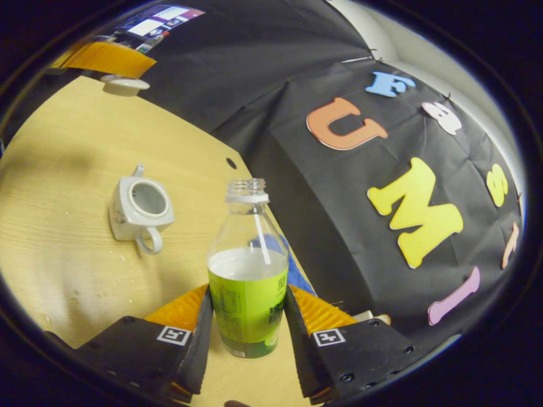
the spot at pixel (262, 116) depth from viewpoint	0.865 meters
front-most of the spot at pixel (244, 251), the spot at pixel (104, 160)	the spot at pixel (244, 251)
the spot at pixel (347, 220) distance from lens	0.571 meters
nearer item, the spot at pixel (268, 139) vs the spot at pixel (228, 276)	the spot at pixel (228, 276)
